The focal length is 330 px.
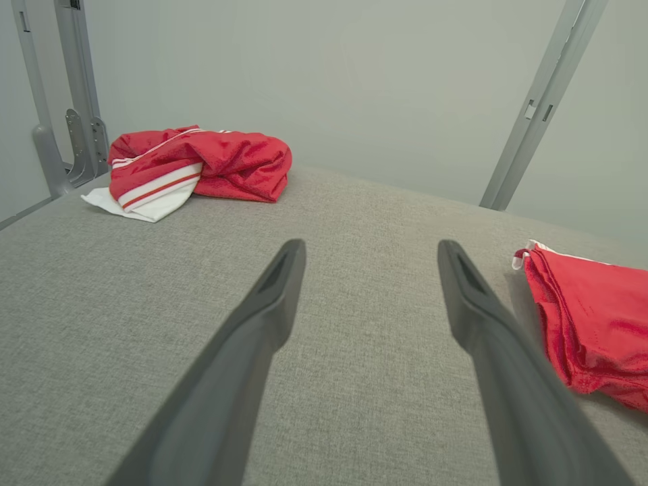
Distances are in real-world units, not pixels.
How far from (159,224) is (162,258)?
0.049 meters

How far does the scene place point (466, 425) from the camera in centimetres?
19.9

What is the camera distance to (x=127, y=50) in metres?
0.683

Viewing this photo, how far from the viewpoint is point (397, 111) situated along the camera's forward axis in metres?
0.649

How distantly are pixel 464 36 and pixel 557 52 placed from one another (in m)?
0.178

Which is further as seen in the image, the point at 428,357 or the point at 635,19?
the point at 635,19

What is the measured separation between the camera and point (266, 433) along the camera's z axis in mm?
187

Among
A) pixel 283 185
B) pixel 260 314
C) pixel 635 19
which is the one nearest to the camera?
pixel 260 314

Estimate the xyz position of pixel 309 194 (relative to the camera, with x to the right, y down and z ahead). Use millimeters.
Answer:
(-16, -58, 392)

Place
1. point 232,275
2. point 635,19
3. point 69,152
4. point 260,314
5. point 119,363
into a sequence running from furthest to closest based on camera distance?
point 69,152, point 635,19, point 232,275, point 119,363, point 260,314

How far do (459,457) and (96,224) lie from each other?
0.332 m

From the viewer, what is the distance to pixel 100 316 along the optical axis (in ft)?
0.756

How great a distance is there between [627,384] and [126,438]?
303 mm

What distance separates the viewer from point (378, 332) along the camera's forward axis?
24.3 centimetres

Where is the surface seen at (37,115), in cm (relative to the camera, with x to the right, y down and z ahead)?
(-55.1, -24.6, 66.5)

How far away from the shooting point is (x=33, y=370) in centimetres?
19.9

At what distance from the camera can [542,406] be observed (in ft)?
0.187

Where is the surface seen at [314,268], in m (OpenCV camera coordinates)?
(-0.007, 0.022, 0.287)

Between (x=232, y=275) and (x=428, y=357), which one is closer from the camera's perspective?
(x=428, y=357)

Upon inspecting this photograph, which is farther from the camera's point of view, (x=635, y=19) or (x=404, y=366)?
(x=635, y=19)

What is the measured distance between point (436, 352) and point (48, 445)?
9.01 inches

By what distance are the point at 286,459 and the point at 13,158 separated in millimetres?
774

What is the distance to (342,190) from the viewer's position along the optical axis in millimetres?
418
